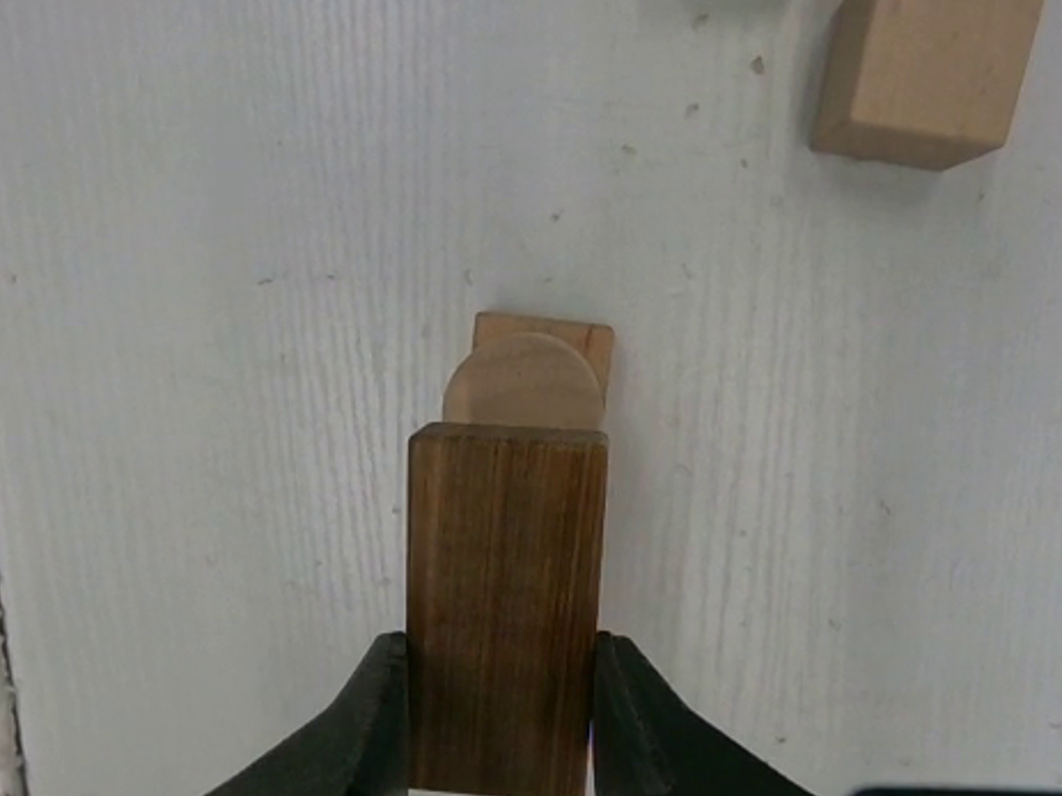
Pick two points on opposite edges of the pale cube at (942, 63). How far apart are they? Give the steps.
True size: about 3.7 cm
Edge pixels: (829, 44), (1024, 78)
Size in pixels = sqrt((1024 - 829)^2 + (78 - 44)^2) = 198 px
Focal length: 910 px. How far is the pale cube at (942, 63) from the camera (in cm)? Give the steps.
Depth = focal length * true size / size in pixels = 910 * 3.7 / 198 = 17.0 cm
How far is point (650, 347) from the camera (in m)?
0.20
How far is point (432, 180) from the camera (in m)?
0.20
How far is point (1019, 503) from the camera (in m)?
0.20
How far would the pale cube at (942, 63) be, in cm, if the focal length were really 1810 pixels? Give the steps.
Depth = focal length * true size / size in pixels = 1810 * 3.7 / 198 = 33.8 cm
